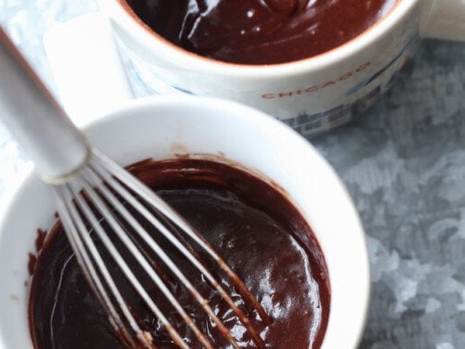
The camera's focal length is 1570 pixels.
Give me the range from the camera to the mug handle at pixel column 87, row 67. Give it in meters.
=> 0.420 meters.
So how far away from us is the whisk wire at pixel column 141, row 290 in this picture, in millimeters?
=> About 406 millimeters from the camera.
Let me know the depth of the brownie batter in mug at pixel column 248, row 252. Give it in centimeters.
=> The camera is 42.7 centimeters from the brownie batter in mug at pixel column 248, row 252.
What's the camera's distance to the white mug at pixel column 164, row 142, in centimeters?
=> I'd estimate 41.2 centimeters.
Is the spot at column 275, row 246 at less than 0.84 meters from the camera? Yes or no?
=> Yes
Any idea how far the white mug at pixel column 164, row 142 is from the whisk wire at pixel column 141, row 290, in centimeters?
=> Approximately 4.0 centimeters.
